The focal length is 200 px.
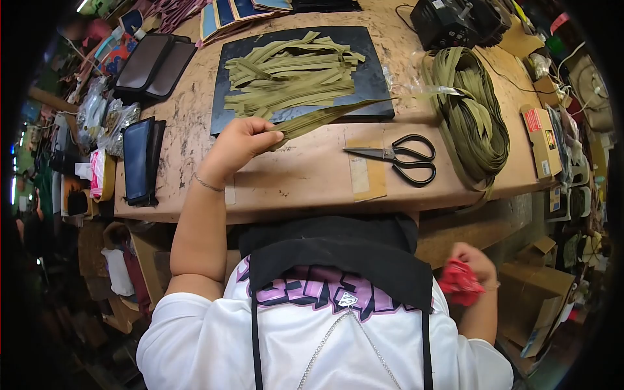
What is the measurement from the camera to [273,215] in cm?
41.4

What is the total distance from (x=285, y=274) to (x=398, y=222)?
0.334 meters

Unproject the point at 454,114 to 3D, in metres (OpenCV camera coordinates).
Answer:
(0.307, -0.174, 0.344)

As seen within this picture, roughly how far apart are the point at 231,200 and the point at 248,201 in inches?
1.55

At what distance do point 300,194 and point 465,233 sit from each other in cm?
66.7

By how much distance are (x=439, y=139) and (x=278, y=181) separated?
386 mm

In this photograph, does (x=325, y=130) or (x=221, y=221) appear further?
(x=325, y=130)

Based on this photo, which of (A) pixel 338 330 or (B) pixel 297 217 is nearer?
(A) pixel 338 330

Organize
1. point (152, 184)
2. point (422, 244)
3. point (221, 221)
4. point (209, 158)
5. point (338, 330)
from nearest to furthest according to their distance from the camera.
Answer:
point (338, 330) < point (209, 158) < point (221, 221) < point (152, 184) < point (422, 244)

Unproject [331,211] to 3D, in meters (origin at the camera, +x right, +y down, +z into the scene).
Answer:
(0.029, 0.041, 0.417)

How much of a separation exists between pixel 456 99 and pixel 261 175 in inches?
18.17

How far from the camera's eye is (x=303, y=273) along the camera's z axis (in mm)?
224

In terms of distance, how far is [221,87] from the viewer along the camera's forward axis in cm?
39.4

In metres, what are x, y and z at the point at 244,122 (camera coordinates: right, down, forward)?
(-0.108, -0.103, 0.269)

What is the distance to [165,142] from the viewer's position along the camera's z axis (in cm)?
41.1

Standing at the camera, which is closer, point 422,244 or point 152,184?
point 152,184

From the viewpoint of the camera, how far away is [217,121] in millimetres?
387

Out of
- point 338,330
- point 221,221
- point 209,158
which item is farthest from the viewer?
point 221,221

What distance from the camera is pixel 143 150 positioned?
0.371 metres

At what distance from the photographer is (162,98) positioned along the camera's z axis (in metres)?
0.413

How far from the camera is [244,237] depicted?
48.1cm

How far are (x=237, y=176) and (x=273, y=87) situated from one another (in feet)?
0.670

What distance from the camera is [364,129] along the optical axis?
15.98 inches
